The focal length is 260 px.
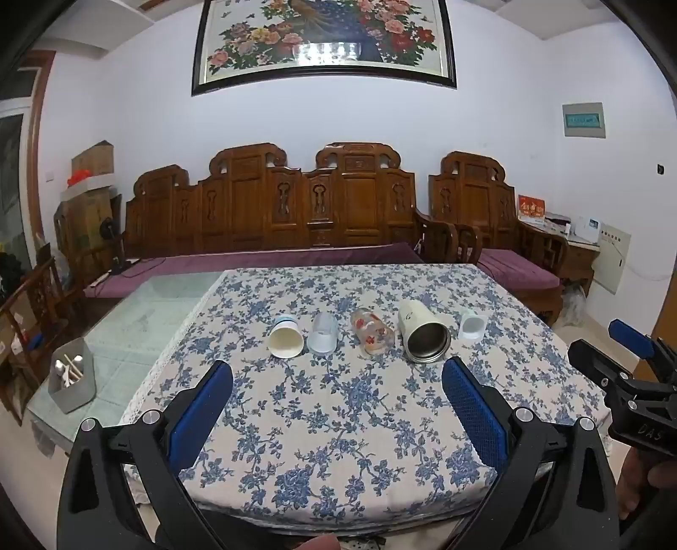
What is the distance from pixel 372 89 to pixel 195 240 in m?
1.525

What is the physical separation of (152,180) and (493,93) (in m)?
2.584

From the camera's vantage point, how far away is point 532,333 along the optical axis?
0.528 metres

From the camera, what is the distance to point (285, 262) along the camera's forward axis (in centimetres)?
133.3

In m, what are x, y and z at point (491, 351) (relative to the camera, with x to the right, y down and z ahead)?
(0.337, 0.141, 0.487)

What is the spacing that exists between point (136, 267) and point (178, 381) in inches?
55.78

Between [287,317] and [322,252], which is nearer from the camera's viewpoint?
[287,317]

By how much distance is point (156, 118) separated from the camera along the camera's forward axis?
1.250 metres

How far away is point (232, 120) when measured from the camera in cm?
133.7

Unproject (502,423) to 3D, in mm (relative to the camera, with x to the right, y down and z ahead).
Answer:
(54, 45, 65)

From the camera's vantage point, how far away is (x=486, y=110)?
131.8 cm

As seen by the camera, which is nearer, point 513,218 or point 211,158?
point 211,158

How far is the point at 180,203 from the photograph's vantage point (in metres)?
1.476

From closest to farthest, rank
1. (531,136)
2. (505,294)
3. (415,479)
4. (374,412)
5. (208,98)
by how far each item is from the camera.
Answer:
(415,479), (374,412), (505,294), (208,98), (531,136)

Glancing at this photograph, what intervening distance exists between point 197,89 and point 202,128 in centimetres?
32.2

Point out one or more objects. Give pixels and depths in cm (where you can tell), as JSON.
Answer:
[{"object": "small white cup", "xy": [471, 325], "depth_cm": 52.3}, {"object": "bare glass tabletop", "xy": [140, 322]}, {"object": "clear plastic cup", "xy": [323, 334]}, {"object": "cream steel-lined tumbler", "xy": [424, 337], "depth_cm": 50.3}, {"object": "carved wooden sofa", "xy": [275, 212], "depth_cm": 152.0}, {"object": "floral tablecloth", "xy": [339, 423], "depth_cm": 35.5}]

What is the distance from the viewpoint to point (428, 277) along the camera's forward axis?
85.2 centimetres

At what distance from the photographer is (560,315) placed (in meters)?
1.232
